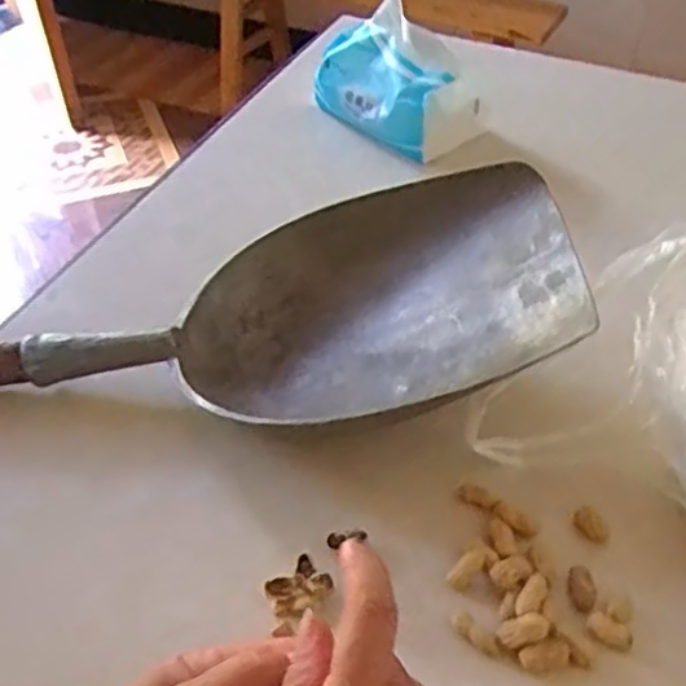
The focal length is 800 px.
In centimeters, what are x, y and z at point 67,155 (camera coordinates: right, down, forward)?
(-58.0, -40.1, 178.5)

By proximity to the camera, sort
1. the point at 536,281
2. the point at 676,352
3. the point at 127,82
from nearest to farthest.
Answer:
the point at 676,352 < the point at 536,281 < the point at 127,82

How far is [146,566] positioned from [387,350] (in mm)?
185

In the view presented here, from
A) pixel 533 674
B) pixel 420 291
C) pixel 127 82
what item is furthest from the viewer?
pixel 127 82

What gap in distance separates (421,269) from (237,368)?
13.5cm

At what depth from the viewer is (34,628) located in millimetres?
413

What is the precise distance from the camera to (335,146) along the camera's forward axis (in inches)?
28.65

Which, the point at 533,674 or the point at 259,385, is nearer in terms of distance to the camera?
the point at 533,674

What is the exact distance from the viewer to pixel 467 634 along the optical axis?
1.278 feet

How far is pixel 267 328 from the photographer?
0.54m

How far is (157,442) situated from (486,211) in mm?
249

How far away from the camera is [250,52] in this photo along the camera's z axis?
2.05 metres

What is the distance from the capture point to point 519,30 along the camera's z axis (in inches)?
66.31

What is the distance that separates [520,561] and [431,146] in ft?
1.29

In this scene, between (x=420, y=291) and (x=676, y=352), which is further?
(x=420, y=291)

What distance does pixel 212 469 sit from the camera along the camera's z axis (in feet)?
1.52

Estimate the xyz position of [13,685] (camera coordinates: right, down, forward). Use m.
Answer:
(-0.148, 0.155, 0.392)

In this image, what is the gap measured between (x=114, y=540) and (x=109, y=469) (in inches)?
1.70

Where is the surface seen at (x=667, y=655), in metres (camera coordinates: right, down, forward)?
(0.160, 0.154, 0.384)

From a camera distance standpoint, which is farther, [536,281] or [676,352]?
[536,281]

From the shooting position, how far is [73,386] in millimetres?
504

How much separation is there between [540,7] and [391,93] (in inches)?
45.41

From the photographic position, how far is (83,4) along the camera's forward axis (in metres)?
2.11
